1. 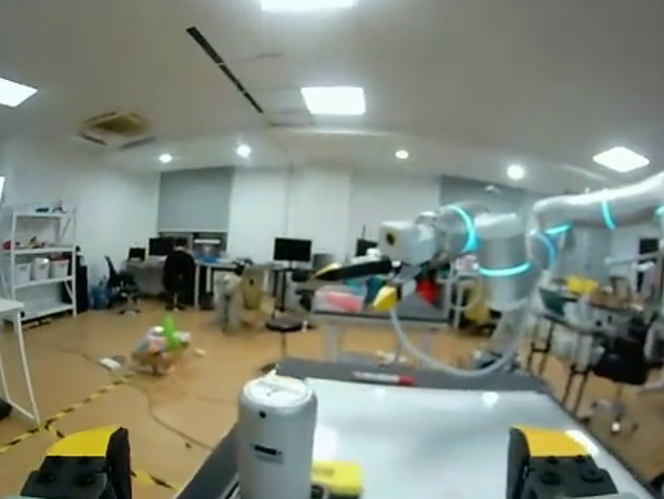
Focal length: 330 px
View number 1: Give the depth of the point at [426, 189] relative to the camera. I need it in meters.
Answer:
4.84
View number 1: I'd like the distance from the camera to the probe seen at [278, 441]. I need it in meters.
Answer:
0.16
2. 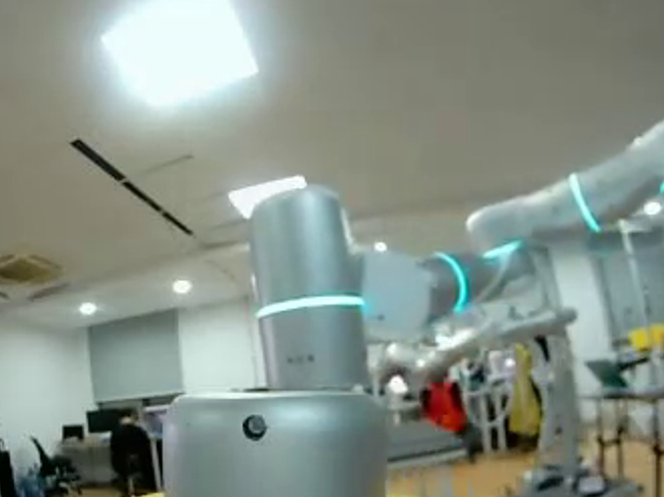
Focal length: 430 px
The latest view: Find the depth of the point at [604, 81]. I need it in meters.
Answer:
2.39
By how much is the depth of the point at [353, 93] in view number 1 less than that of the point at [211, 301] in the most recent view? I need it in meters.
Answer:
2.19
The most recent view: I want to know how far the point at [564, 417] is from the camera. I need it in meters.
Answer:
1.91
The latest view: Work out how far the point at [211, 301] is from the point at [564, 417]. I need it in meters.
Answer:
4.28
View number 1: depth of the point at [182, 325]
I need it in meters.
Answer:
3.79
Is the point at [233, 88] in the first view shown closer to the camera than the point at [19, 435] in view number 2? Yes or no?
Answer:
Yes
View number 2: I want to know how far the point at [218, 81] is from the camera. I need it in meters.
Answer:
2.00
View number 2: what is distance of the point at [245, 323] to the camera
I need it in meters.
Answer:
4.99
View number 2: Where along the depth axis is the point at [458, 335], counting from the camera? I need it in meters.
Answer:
1.57
